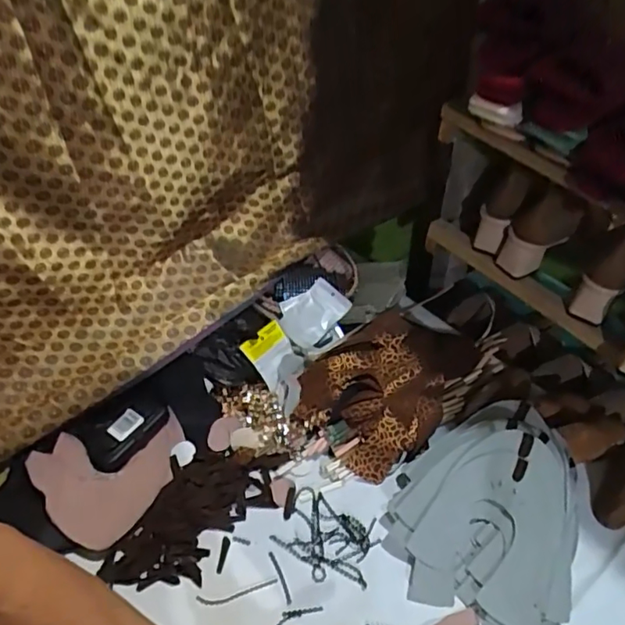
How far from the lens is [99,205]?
27.37 inches

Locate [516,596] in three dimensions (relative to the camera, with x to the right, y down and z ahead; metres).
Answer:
(0.218, 0.304, 0.582)

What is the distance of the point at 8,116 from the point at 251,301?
15.60 inches

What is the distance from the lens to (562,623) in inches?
22.80

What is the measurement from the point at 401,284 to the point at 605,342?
0.292 m

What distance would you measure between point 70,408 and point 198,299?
236 mm

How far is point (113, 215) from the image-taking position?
2.361 ft

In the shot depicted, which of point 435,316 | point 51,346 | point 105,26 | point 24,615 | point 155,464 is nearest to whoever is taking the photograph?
point 24,615

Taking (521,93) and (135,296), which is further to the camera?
(135,296)

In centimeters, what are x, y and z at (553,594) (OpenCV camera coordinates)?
(25.3, 29.6, 57.1)

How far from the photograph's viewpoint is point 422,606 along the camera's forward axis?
0.602 metres

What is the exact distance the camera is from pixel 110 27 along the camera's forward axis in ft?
1.854

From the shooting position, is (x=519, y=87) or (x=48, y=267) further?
(x=48, y=267)

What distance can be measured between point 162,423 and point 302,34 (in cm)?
54.1

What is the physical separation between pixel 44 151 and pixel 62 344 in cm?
29.6

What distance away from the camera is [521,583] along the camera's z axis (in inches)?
22.99

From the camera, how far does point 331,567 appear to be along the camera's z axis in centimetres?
63.2

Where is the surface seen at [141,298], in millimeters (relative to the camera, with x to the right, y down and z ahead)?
(-263, -22, 836)

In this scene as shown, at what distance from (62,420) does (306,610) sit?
38.8 cm

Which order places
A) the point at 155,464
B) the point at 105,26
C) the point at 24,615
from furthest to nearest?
the point at 155,464 > the point at 105,26 > the point at 24,615

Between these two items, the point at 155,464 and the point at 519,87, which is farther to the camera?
the point at 155,464

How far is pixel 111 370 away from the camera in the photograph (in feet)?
2.412

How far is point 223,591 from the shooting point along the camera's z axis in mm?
614
